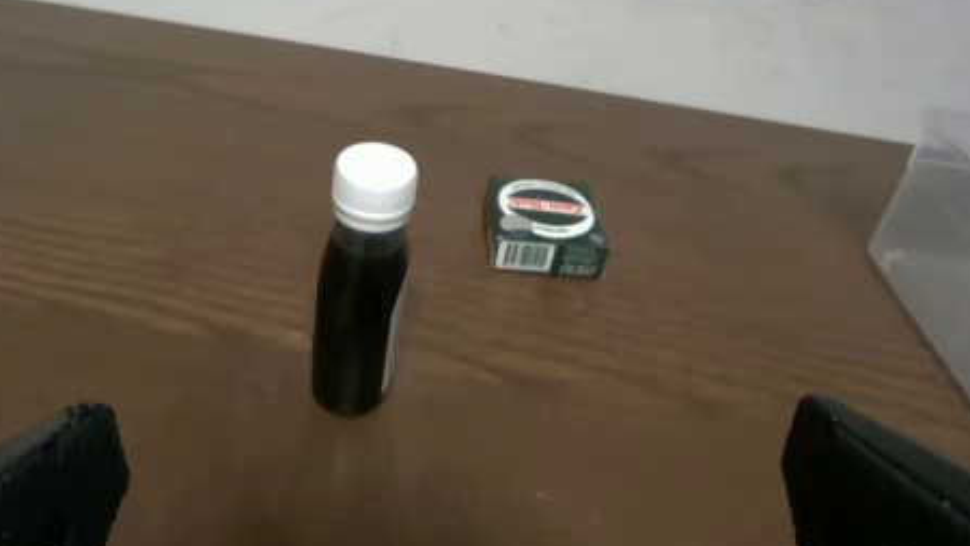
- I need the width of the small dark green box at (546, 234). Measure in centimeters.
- 6.6 cm
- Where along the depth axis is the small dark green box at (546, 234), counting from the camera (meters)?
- 0.379 m
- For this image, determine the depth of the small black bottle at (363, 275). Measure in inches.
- 10.2 in
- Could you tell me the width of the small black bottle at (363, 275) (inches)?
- 1.3 in
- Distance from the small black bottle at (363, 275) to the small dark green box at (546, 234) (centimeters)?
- 14.9 cm
